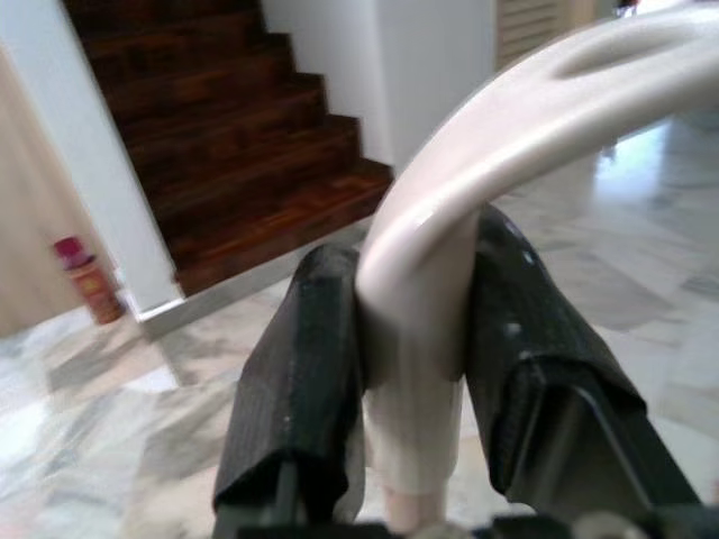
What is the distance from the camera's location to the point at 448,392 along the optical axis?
0.087 m

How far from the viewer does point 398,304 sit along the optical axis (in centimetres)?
6.8

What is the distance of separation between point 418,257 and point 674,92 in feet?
0.152

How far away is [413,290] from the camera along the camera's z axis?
66mm

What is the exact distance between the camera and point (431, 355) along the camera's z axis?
7.6cm

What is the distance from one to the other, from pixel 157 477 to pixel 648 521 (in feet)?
3.571

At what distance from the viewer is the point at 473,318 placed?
0.233 ft

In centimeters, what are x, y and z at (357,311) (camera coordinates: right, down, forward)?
(0.0, 0.8, 7.2)

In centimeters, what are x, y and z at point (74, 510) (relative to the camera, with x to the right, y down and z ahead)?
(-58.4, 51.0, 93.5)

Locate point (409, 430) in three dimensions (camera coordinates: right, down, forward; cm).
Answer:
(1.0, 3.4, 9.2)

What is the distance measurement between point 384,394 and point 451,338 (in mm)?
19

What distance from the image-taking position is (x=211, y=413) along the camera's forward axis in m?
1.082

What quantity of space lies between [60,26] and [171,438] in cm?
93.1

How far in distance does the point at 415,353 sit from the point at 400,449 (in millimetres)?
33

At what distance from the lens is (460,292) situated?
6.9 cm

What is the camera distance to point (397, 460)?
10.0 centimetres

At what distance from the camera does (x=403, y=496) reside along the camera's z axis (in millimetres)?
107

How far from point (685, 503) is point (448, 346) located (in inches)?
1.83
